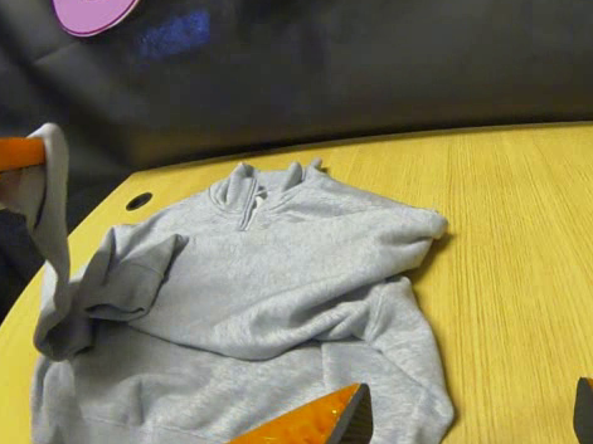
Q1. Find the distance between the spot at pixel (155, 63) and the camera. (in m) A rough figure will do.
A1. 0.66 m or so.

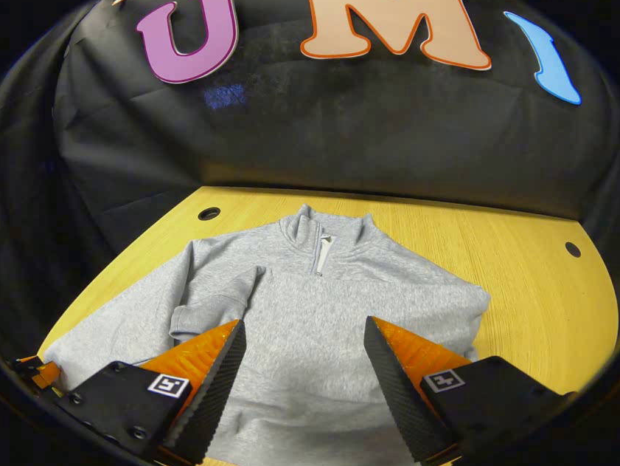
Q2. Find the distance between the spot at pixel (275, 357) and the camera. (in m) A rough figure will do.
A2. 0.23 m or so.

